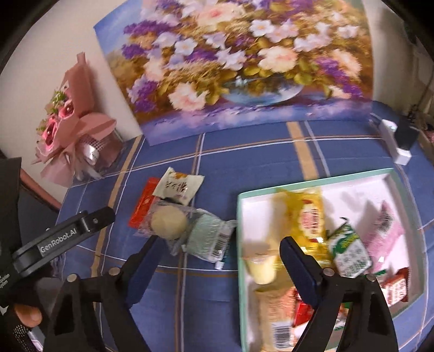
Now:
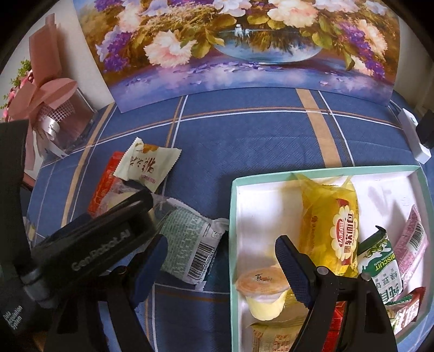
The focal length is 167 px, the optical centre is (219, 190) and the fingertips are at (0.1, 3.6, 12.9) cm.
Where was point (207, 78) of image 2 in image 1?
[218, 120]
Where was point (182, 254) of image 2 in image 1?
[207, 241]
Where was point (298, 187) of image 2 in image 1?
[282, 197]
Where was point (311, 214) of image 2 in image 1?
[292, 214]
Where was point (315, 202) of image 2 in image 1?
[293, 206]
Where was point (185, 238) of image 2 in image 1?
[209, 232]
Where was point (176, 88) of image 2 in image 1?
[195, 128]
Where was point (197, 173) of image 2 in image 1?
[215, 191]
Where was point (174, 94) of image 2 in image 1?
[194, 132]
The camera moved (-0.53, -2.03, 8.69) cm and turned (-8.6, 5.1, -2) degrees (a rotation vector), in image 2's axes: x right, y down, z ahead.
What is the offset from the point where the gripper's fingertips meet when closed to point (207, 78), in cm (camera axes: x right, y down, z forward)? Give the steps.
Match in image 1: (218, 120)
Lens distortion: too large to triangulate
Depth by eye ≈ 23.2 cm
Right of the camera ≈ -2.1 cm
Down from the camera ≈ -18.8 cm
From the fingertips = (right, down, depth) − fingertips = (-2.1, -18.8, 23.2) − (0.1, 3.6, 12.9) = (-2.2, -22.4, 10.3) cm
If I closed now, would that point be between the fingertips? no
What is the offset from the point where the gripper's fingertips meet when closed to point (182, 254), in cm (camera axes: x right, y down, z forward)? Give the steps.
Match in image 1: (207, 241)
Lens distortion: small
Without the rotation = (207, 241) rotated by (8.6, -5.1, 2) degrees = (191, 214)
Shift in y = 214 − 254 = -40 px
Pixels from centre = 214 − 190 = 24 px
Depth = (focal length × move down − pixels from centre × move ahead) ÷ shift = (167 × (-2.03) − 24 × 8.69) ÷ (-40) = (-339.01 − 208.56) ÷ (-40) = -547.57 ÷ (-40) = 13.7 cm
Right of the camera ≈ -3.3 cm
Down from the camera ≈ 5.6 cm
From the fingertips = (right, down, depth) − fingertips = (-3.3, 5.6, 13.7) − (0.1, 3.6, 12.9) = (-3.4, 2.0, 0.8) cm
If I closed now, would that point be between the fingertips? no
